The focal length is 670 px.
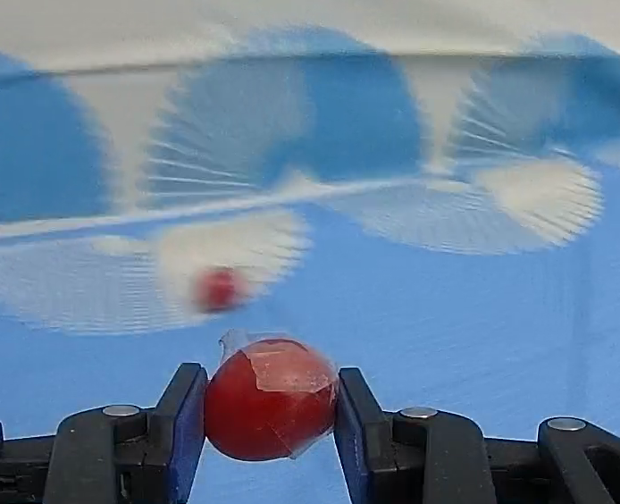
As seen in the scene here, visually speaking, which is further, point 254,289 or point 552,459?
point 254,289

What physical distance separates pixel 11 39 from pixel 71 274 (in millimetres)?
204

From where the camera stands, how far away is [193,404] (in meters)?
0.12

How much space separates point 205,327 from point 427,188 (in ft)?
0.90

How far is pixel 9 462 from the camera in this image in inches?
3.42

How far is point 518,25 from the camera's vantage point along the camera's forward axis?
0.64 m

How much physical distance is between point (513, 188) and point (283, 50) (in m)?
0.25

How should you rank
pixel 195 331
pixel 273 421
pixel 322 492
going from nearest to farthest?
pixel 273 421, pixel 322 492, pixel 195 331

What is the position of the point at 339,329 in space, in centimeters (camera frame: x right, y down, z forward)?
(1.9, 5.1, 44.0)

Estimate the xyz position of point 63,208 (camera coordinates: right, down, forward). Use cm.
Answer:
(-21.3, -3.7, 55.2)

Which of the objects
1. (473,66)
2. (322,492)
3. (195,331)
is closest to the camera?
(322,492)

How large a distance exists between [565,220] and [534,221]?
3.1 centimetres

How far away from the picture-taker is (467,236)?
0.54 meters

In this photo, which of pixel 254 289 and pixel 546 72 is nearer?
pixel 254 289

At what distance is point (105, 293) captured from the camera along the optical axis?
48.2 cm

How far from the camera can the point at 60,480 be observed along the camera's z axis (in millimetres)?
76

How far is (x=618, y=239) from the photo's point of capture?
0.52m

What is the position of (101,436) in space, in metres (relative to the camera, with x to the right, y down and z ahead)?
(-0.029, 0.026, 0.089)

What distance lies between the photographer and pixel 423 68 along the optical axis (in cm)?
62.1

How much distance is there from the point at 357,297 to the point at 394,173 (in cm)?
21.1

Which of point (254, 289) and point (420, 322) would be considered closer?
point (420, 322)

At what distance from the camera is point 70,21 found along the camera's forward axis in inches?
20.12

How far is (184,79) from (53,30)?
122 mm
